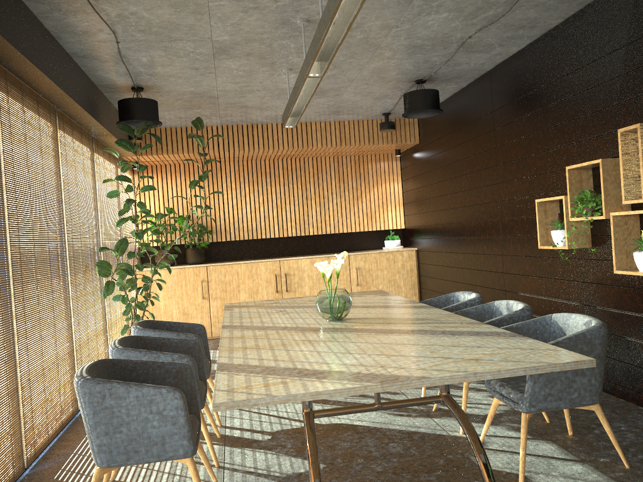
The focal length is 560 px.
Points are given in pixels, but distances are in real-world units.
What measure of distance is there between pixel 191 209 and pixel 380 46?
18.3ft

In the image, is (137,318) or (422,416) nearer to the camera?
(422,416)

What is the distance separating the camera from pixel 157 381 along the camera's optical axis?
3.64 metres

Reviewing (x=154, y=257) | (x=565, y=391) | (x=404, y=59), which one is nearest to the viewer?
(x=565, y=391)

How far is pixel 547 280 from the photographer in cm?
590

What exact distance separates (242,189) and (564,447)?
24.0ft

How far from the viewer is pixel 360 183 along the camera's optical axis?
1044cm

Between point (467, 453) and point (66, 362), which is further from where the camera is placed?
point (66, 362)

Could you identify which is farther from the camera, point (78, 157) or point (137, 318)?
point (137, 318)

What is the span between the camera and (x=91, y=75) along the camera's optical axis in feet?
19.5

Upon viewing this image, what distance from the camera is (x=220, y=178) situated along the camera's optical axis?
10.0 metres

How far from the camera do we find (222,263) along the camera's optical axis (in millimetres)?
9431

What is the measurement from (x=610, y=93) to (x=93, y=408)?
461 cm

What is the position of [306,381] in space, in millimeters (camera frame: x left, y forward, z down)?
(70, 2633, 667)

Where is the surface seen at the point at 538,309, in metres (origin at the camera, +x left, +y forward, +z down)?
(-2.38, 6.11, 0.75)

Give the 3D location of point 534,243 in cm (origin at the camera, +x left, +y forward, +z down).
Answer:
(-233, 609, 3)

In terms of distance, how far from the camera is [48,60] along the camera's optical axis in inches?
182

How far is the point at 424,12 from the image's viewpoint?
191 inches

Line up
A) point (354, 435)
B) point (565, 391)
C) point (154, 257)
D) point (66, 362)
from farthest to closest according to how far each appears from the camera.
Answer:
point (154, 257) > point (66, 362) > point (354, 435) > point (565, 391)

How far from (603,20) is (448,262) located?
4449mm

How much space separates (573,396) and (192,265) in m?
7.05

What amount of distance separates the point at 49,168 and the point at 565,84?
4.95m

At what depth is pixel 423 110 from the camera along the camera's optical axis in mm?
6850
